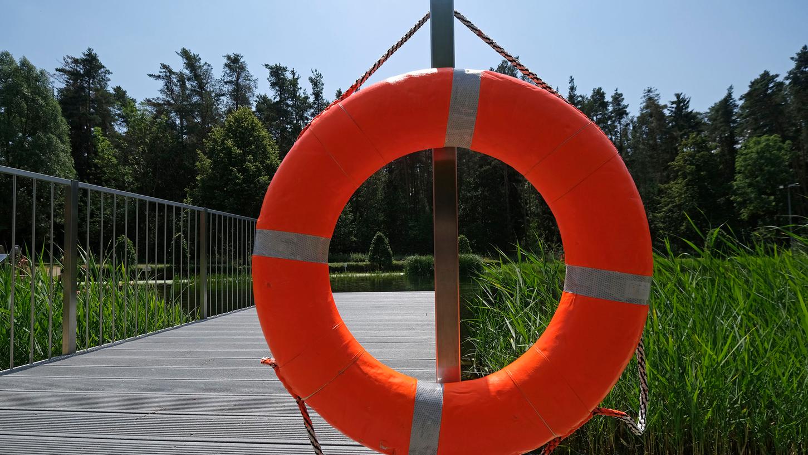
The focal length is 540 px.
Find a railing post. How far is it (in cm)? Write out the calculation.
Position in the image: (69, 267)
Edge pixels: (68, 353), (73, 180)
Size in the image = √((73 - 68)² + (353 - 180)²) = 173 px
Real size ≈ 111.1 cm
Distance from the camera = focal length · real size / size in the image = 540 · 111.1 / 173 = 346.8 cm
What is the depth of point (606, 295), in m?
1.949
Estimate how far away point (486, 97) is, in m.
2.028
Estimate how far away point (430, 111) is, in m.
2.035
